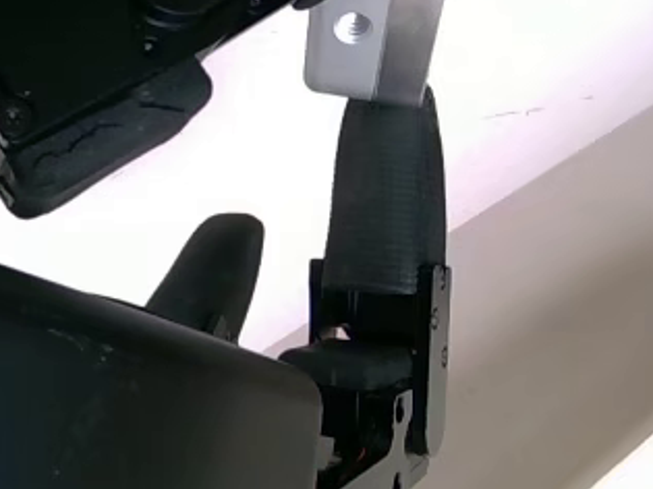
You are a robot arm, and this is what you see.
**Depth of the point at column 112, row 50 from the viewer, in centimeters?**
Depth: 8.2 centimeters.

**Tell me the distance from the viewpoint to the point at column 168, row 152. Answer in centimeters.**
About 34.0 centimeters from the camera.

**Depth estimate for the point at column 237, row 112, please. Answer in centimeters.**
Looks like 35.0 centimeters.

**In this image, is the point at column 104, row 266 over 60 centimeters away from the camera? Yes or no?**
no

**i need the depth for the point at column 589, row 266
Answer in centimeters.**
90.0 centimeters.

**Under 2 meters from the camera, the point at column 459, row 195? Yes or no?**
yes

